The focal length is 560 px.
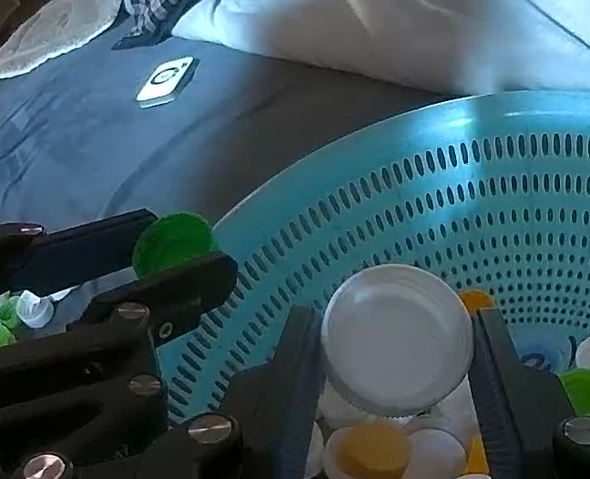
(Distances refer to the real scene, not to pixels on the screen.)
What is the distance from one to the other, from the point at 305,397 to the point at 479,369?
0.111 ft

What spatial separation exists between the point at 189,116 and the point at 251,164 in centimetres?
15.6

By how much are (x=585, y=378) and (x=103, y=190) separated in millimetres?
501

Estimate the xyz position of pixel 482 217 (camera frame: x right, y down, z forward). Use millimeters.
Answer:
(114, -13, 332)

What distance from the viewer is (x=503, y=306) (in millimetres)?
335

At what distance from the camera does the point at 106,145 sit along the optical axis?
663 millimetres

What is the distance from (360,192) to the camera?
0.32 m

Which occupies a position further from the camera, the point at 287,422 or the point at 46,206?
the point at 46,206

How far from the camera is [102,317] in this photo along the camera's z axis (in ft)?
0.45

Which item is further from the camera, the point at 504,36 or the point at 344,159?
the point at 504,36

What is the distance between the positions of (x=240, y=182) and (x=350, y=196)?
217 millimetres

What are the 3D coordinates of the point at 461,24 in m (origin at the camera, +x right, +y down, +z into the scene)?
(0.168, -0.222, 0.531)

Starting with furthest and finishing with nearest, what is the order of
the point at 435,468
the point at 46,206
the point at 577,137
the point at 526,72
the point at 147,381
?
the point at 46,206 > the point at 526,72 > the point at 577,137 > the point at 435,468 > the point at 147,381

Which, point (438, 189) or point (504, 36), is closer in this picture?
point (438, 189)

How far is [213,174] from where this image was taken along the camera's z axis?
0.55 meters

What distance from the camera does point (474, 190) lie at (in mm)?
325

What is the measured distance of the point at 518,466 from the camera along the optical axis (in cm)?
7.3

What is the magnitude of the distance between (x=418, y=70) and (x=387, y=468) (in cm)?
42.9

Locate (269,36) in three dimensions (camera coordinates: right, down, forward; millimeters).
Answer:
(-39, -263, 705)

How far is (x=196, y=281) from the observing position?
16.6cm

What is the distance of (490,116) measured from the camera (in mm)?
303

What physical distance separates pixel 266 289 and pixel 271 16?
0.51 meters

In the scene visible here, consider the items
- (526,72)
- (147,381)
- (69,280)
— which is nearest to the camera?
(147,381)
